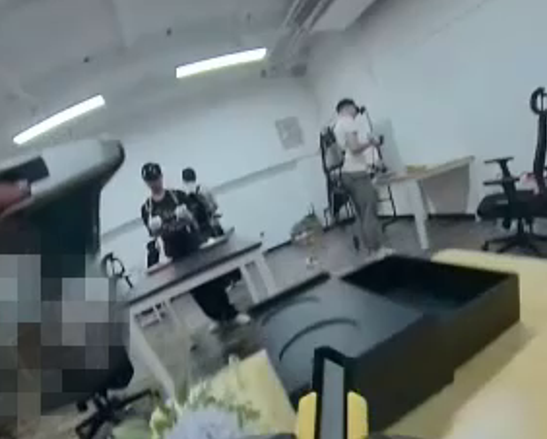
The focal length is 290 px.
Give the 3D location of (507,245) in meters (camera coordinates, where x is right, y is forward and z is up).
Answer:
(1.633, 1.669, -0.109)

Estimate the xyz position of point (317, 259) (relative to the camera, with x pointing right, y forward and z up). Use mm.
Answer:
(543, 3642, -491)

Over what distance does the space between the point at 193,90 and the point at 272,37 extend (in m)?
1.575

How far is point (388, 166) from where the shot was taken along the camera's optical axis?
4.052 metres

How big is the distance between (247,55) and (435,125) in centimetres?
238.4

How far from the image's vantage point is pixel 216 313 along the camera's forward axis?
8.512 feet

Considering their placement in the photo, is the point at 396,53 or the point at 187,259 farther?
the point at 396,53

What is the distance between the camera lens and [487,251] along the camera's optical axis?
1984 millimetres

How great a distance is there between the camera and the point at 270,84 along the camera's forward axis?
5122mm

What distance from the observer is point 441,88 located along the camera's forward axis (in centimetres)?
278.1

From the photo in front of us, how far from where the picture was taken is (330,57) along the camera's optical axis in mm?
4413

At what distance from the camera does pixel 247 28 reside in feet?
12.683

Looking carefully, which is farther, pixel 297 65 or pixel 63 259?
pixel 297 65

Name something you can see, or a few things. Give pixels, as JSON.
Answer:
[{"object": "black box", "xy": [427, 313]}]

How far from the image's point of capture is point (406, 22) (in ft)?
9.509

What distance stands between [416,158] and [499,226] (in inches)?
55.79

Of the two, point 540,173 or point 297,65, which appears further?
point 297,65

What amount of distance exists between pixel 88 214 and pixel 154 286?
127.2 centimetres
